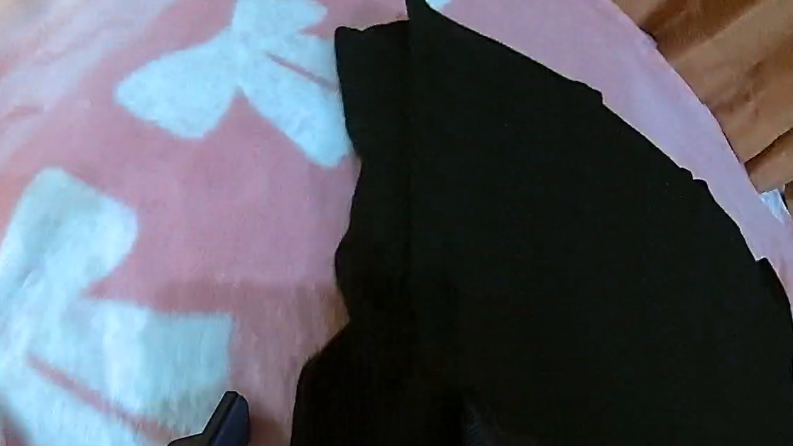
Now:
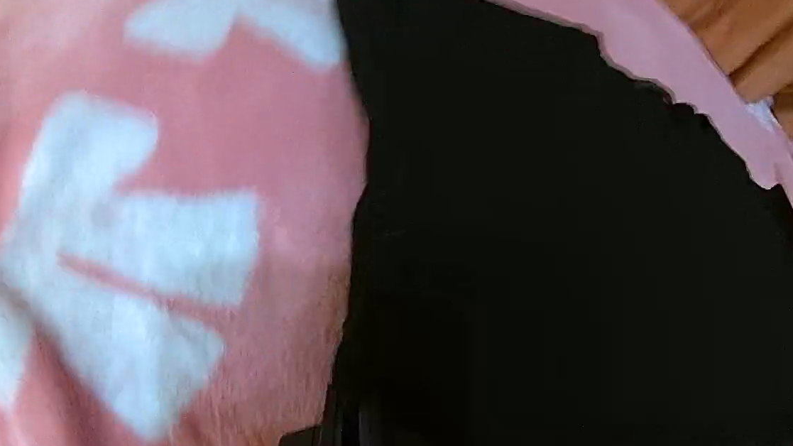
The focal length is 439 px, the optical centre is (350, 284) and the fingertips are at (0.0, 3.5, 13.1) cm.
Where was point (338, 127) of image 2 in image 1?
[328, 234]
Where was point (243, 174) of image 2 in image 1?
[222, 290]
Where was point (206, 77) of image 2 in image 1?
[195, 166]
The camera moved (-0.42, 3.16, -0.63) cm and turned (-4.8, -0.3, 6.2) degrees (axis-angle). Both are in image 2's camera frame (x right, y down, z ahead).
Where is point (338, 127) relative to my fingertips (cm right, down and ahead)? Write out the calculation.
Match in image 1: (328, 234)
Lens distortion: too large to triangulate
Depth by eye ≈ 15.4 cm
Right of the camera ≈ -0.4 cm
Down from the camera ≈ -5.8 cm
From the fingertips = (right, down, depth) − fingertips = (-0.4, -5.8, 15.4) − (0.0, 3.5, 13.1) = (-0.4, -9.3, 2.3) cm
Between the fingers? no
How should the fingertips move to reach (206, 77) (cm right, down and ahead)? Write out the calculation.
Match in image 1: (195, 166)
Lens distortion: too large to triangulate
Depth by eye ≈ 14.5 cm
Right of the camera ≈ -5.4 cm
Down from the camera ≈ -7.8 cm
From the fingertips = (right, down, depth) − fingertips = (-5.4, -7.8, 14.5) − (0.0, 3.5, 13.1) = (-5.4, -11.3, 1.4) cm
Between the fingers? no
